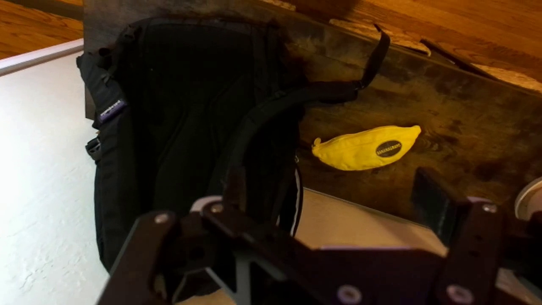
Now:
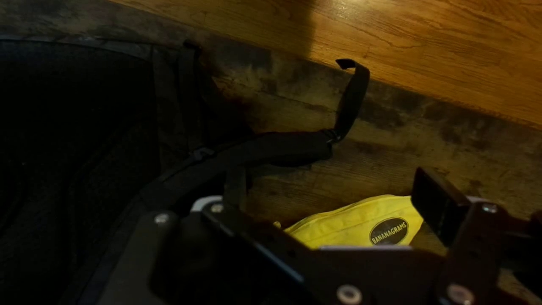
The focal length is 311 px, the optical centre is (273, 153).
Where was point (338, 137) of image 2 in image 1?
[363, 86]
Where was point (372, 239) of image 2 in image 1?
[377, 151]
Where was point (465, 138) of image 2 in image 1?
[452, 91]
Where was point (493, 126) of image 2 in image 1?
[474, 83]
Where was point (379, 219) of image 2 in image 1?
[383, 140]
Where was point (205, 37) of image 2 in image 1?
[282, 17]
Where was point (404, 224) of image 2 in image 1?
[399, 144]
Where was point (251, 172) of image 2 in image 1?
[305, 105]
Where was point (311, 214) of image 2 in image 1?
[340, 134]
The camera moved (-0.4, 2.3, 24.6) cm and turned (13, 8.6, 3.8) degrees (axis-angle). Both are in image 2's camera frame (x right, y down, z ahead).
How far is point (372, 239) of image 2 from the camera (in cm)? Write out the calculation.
Match in image 1: (377, 151)
Lens distortion: small
With the camera's turn undone = (377, 151) rotated by (-13, -8.6, -3.8) degrees = (331, 216)
Disparity in x = 331 - 372 = -41 px
Pixels from centre = 331 - 273 = 58 px
Depth = (focal length · move right - pixels from centre · move ahead) / disparity = (311 · (-0.4) - 58 · 24.6) / (-41) = (-124.4 - 1426.8) / (-41) = -1551.2 / (-41) = 37.8 cm
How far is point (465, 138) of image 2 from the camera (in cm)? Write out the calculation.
Match in image 1: (452, 91)
Lens distortion: small
With the camera's turn undone = (452, 91) rotated by (-13, -8.6, -3.8) degrees = (390, 155)
Disparity in x = 390 - 465 = -75 px
Pixels from centre = 390 - 273 = 117 px
Depth = (focal length · move right - pixels from centre · move ahead) / disparity = (311 · (-0.4) - 117 · 24.6) / (-75) = (-124.4 - 2878.2) / (-75) = -3002.6 / (-75) = 40.0 cm
